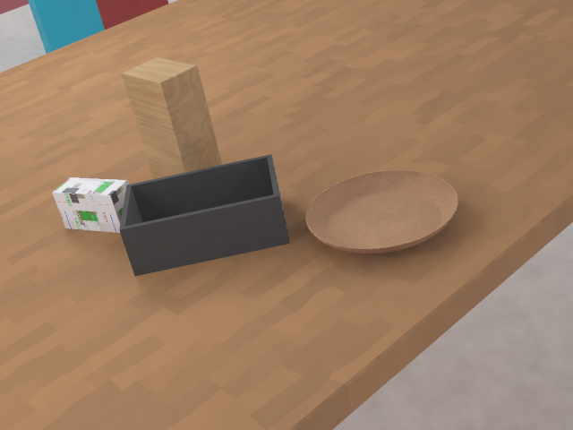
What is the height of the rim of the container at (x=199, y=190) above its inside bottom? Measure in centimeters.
5
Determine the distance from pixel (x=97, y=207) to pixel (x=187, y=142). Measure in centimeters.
12
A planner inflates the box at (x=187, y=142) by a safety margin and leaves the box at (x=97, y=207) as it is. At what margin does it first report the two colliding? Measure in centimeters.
6
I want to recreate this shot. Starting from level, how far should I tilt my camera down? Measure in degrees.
29
